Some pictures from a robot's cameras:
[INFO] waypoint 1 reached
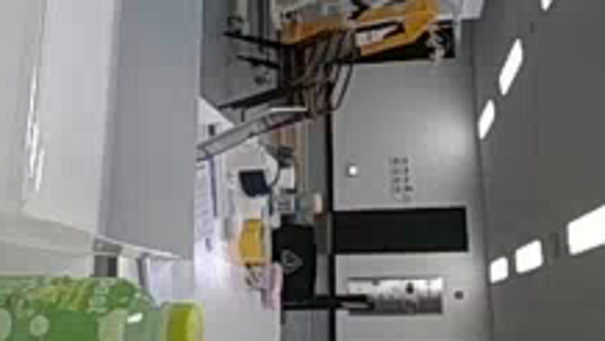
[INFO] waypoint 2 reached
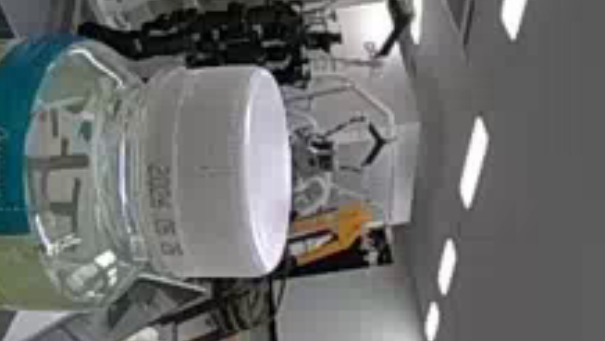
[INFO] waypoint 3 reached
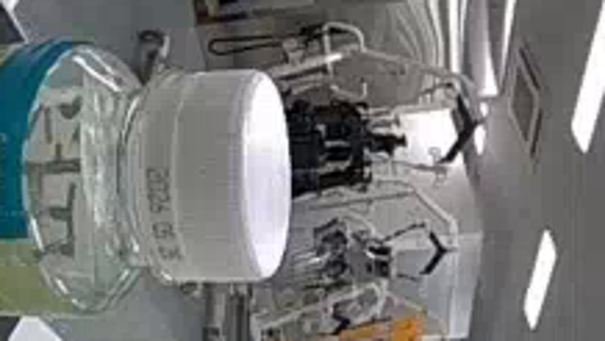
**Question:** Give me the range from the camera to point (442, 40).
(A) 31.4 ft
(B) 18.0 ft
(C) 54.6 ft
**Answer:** (B)

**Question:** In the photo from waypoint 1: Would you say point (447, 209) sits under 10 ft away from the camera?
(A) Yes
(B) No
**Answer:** (B)

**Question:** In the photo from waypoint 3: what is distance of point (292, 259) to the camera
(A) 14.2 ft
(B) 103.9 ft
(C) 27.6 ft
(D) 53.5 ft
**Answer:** (A)

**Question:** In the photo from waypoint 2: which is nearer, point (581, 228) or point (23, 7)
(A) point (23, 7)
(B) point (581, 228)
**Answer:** (A)

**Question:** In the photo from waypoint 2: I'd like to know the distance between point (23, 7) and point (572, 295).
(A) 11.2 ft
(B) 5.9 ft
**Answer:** (A)

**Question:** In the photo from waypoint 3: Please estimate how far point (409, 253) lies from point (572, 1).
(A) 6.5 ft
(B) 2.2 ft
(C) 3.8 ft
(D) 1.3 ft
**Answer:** (A)

